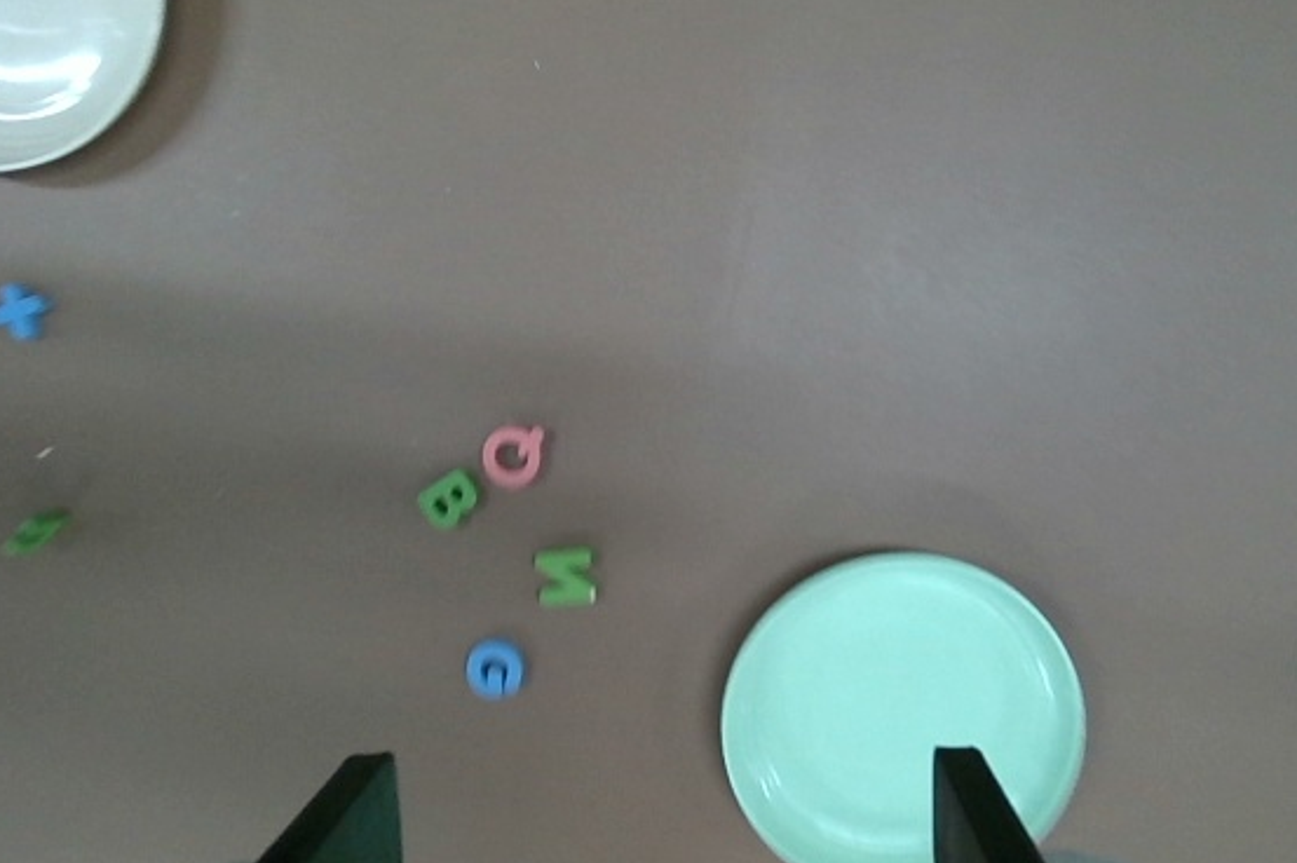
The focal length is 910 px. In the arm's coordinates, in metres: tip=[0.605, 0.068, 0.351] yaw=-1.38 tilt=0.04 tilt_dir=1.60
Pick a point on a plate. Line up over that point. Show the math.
Plate: pixel (894, 655)
Spot straight below the gripper: (723, 474)
Gap right in the image ~ 0.095 m
Gap up in the image ~ -0.106 m
Image right, in the arm's axes = (cos(yaw), sin(yaw)) = (cos(-1.38), sin(-1.38)) = (0.190, -0.982)
Image up, in the arm's axes = (-sin(yaw), cos(yaw)) = (0.982, 0.190)
Move = gap right * image right + gap up * image up = 0.095 * (0.190, -0.982) + (-0.106) * (0.982, 0.190) = (-0.086, -0.113) m
Target = tip + move = (0.605, 0.068) + (-0.086, -0.113) = (0.519, -0.045) m
Distance to move = sqrt((-0.086)**2 + (-0.113)**2) = 0.142 m
Lined up already (within 0.02 m)? 0.142 >= 0.02, so no
